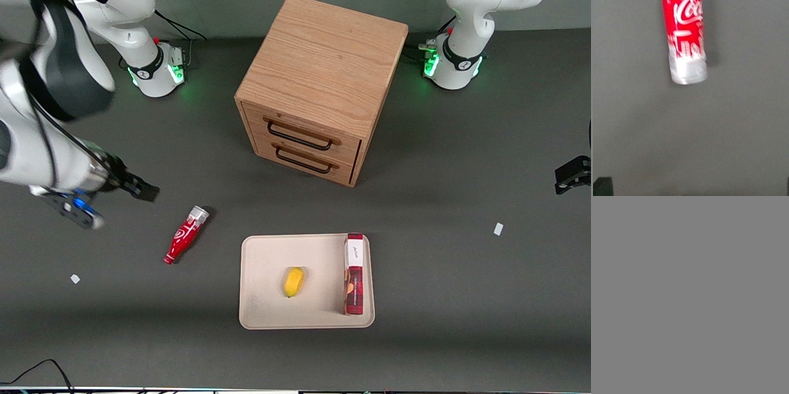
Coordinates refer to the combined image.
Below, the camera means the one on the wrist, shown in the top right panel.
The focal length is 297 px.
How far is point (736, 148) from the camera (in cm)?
50.7
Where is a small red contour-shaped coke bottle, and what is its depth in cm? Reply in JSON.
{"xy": [684, 11], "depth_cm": 37.0}
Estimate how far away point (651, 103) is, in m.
0.464
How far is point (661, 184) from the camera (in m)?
0.517
